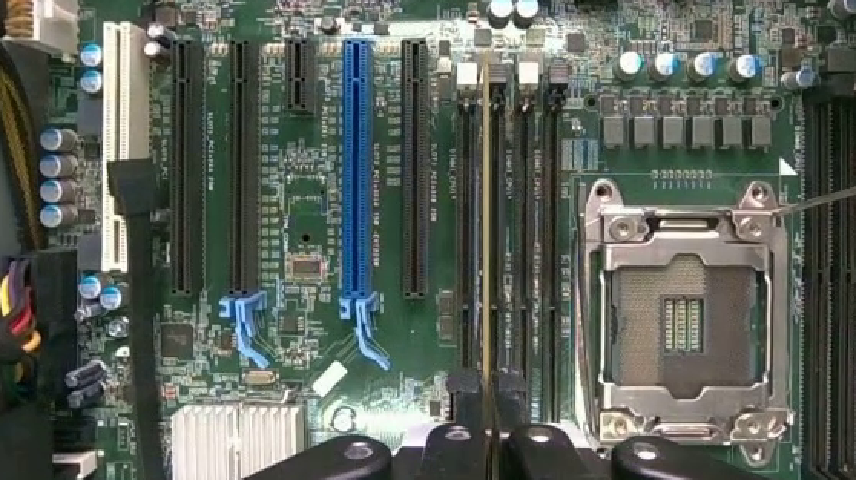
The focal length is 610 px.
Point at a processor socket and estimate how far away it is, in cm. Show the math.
Location: (683, 316)
Opposite edges: (576, 320), (787, 324)
Apparent size = √((787 − 576)² + (324 − 320)²) = 211 px
Actual size ≈ 7.6 cm
Depth = focal length × actual size / apparent size = 610 × 7.6 / 211 = 22.0 cm
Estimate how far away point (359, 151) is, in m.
0.210
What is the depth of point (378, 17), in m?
0.218
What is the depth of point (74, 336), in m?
0.217
